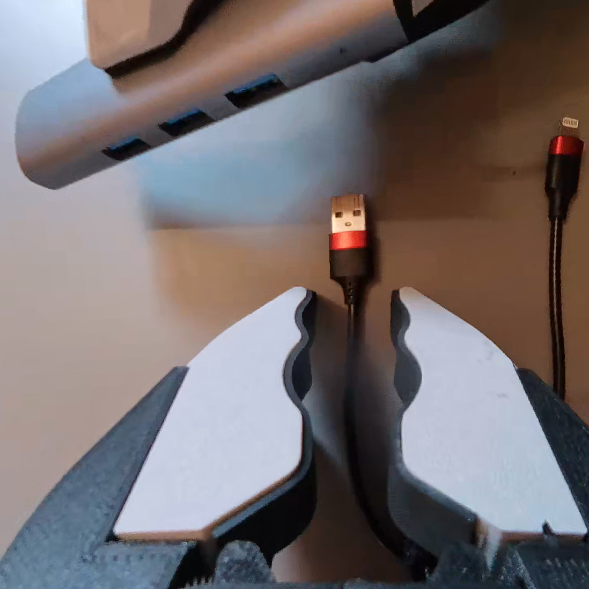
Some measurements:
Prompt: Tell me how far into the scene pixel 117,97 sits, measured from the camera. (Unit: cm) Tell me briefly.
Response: Around 11.0 centimetres.

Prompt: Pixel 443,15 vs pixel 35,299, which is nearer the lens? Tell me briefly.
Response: Pixel 443,15, it seems.

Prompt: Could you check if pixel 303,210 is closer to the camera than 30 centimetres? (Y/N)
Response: Y

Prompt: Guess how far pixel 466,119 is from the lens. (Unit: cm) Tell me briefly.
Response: Pixel 466,119 sits about 14.8 centimetres away.

